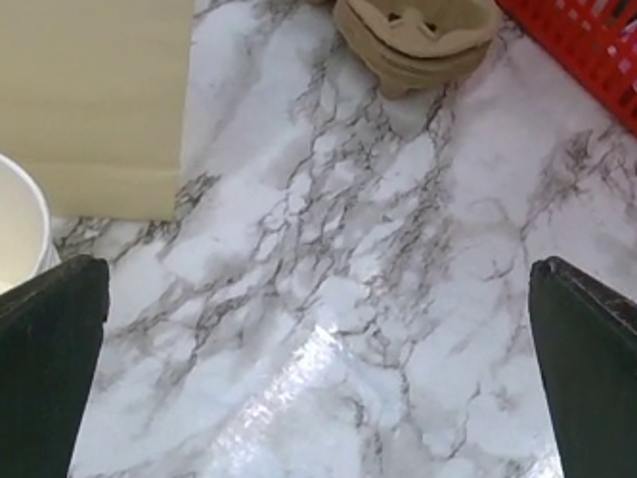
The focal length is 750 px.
1. Give an estimate of the distance between the surface at column 203, row 412 and the surface at column 377, row 85.
roughly 28.5 centimeters
2. What is the distance between the camera and the surface at column 203, row 412?
Approximately 43.4 centimeters.
3. is the surface at column 377, row 85 behind the surface at column 117, row 167 depth-wise
True or false?
True
4. I need the actual distance from the surface at column 159, row 345 to the surface at column 117, row 167, not the on-screen one.
roughly 10.6 centimeters
5. What distance separates the surface at column 77, row 211 from the camera?
Somewhere near 47.0 centimeters.
6. what is distance of the surface at column 483, row 454 to the camera
Close to 45.3 centimeters.
7. Along the viewing direction, how far away is the surface at column 64, row 123?
I'd say 39.5 centimeters.
